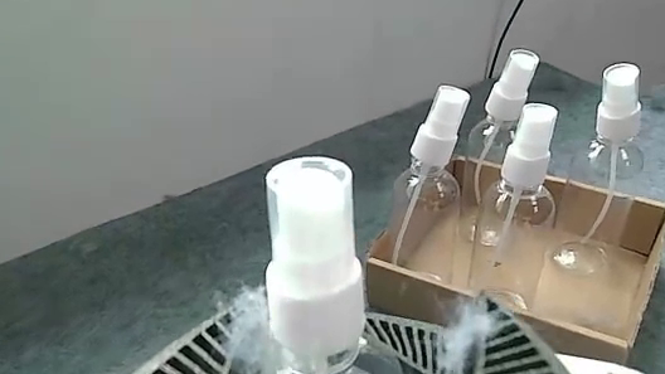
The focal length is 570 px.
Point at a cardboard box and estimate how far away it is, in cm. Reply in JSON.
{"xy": [615, 295], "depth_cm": 38.3}
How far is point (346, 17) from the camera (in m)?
0.544
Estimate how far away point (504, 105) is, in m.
0.365
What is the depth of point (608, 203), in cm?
36.2
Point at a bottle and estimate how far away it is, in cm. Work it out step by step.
Location: (517, 207)
Endpoints: (483, 196), (554, 213)
Span in the image = sqrt((554 - 483)^2 + (213 - 196)^2) = 73 px
Real span: about 4.1 cm
Distance = focal length * real span / span in the image = 570 * 4.1 / 73 = 32.0 cm
